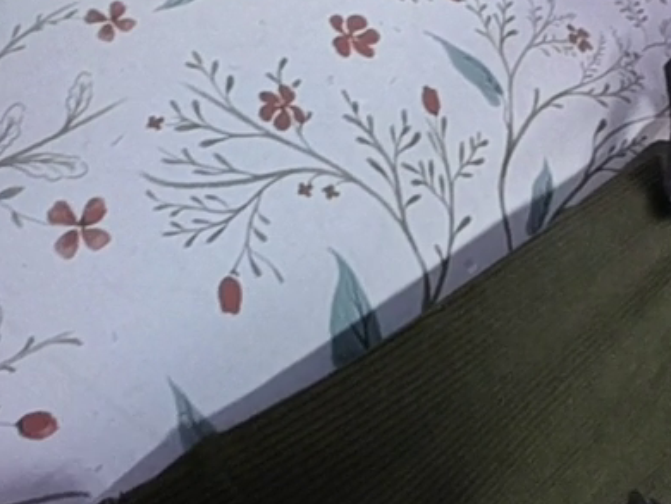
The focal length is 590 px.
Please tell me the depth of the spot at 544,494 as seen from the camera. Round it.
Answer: 13 cm
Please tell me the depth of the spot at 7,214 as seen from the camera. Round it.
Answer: 11 cm
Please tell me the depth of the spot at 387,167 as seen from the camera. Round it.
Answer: 15 cm
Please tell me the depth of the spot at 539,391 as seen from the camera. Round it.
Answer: 14 cm
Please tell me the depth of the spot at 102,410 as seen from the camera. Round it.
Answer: 11 cm
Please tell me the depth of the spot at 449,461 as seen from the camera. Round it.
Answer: 13 cm
